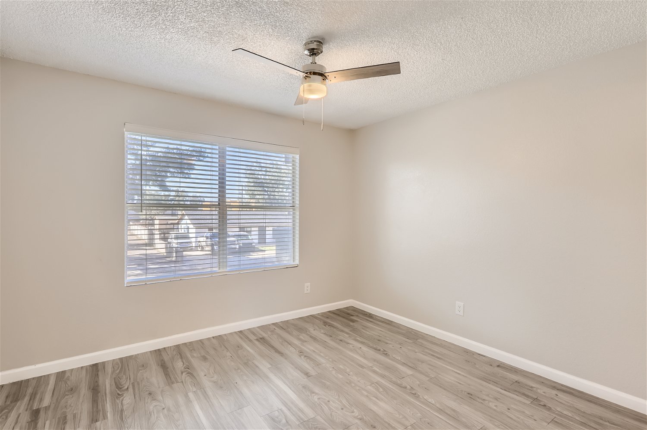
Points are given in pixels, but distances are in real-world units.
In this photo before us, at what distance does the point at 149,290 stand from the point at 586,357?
359 cm

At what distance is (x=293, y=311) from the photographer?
3.81 m

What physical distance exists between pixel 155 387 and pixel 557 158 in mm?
3506

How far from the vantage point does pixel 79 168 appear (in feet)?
8.41

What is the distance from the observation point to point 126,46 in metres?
2.14

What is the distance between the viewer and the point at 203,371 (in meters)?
2.51

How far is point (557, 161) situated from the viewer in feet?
7.92

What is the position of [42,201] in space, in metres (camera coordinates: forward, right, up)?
(2.43, -2.20, 0.10)

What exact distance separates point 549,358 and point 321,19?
297cm

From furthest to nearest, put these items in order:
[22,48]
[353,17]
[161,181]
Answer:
[161,181], [22,48], [353,17]

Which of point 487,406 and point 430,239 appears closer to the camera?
point 487,406

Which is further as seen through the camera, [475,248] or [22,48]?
[475,248]

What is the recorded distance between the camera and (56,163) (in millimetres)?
2477

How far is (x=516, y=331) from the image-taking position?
2.64 metres

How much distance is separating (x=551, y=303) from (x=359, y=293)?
90.3 inches

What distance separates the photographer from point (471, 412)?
2.01 metres

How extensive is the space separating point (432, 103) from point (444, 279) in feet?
6.03

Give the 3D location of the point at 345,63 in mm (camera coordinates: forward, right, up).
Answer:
(2379, 167, 1162)

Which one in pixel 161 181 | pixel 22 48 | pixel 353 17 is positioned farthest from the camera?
pixel 161 181

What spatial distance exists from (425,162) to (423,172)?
0.11 metres

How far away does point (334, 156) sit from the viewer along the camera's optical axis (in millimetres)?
4195

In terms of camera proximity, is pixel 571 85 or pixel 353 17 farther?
pixel 571 85

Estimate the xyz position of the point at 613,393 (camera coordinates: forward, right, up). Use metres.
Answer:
(2.12, 1.98, -1.22)
